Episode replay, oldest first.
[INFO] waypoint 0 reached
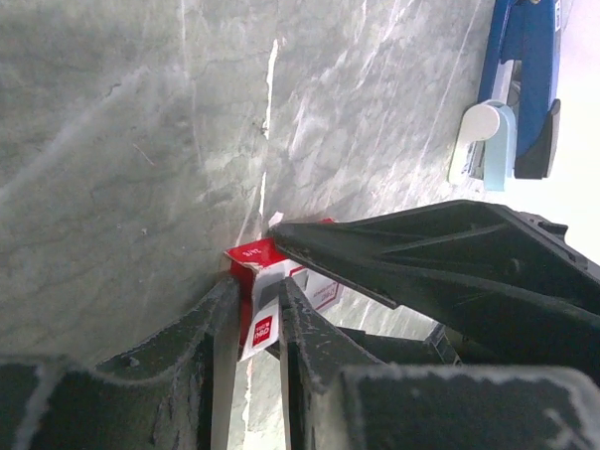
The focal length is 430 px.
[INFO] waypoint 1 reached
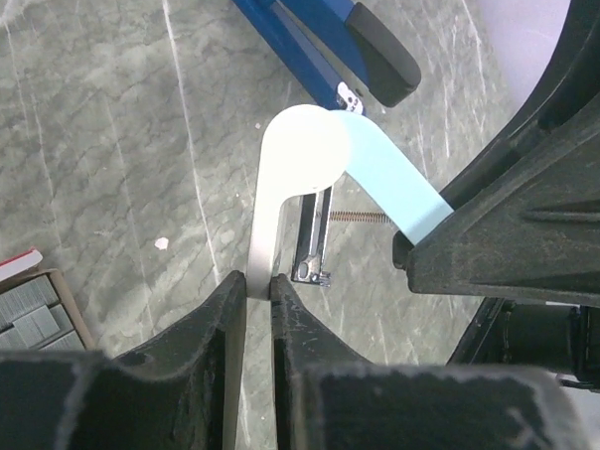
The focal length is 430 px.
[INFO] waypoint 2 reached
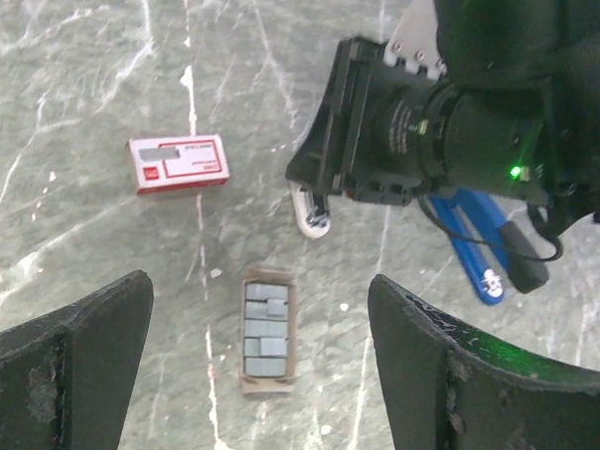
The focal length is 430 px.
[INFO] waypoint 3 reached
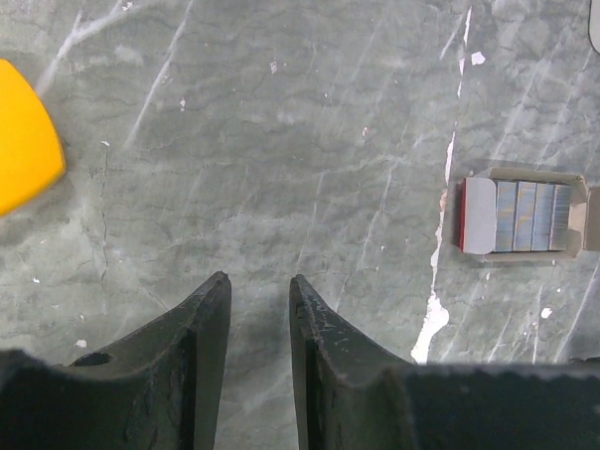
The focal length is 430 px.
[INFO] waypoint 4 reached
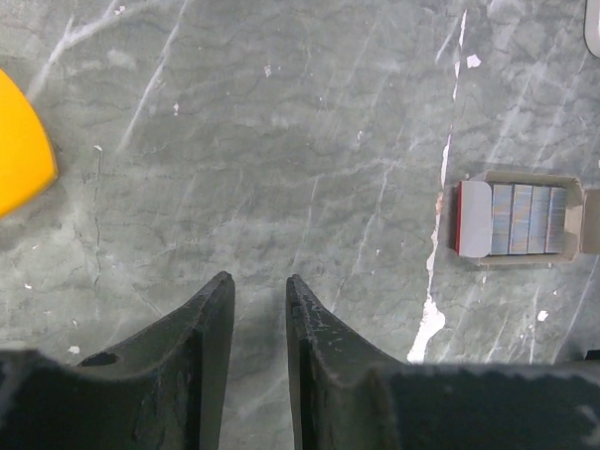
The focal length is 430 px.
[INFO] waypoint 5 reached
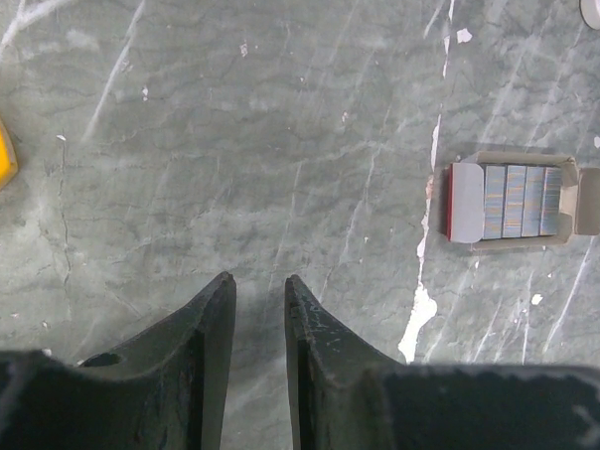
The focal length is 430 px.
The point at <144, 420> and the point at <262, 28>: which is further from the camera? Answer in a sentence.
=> For the point at <144, 420> versus the point at <262, 28>, the deeper object is the point at <262, 28>.
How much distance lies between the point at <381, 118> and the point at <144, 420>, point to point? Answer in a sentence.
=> The estimated distance from the point at <144, 420> to the point at <381, 118> is 15.6 cm.
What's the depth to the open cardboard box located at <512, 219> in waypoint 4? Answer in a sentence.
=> The estimated depth of the open cardboard box located at <512, 219> in waypoint 4 from the camera is 21.8 cm.
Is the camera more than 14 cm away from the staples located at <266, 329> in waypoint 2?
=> Yes.
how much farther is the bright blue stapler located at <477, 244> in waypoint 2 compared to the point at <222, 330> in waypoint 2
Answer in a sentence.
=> Relative to the camera, the bright blue stapler located at <477, 244> in waypoint 2 is deeper than the point at <222, 330> in waypoint 2 by 13.6 cm.
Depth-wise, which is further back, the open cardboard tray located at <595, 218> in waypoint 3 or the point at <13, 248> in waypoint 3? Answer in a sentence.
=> Checking the open cardboard tray located at <595, 218> in waypoint 3 against the point at <13, 248> in waypoint 3, the farther from the camera turns out to be the open cardboard tray located at <595, 218> in waypoint 3.
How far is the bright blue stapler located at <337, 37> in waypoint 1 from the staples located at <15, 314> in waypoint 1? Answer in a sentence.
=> In the real scene, the bright blue stapler located at <337, 37> in waypoint 1 and the staples located at <15, 314> in waypoint 1 are separated by 22.6 cm, point to point.
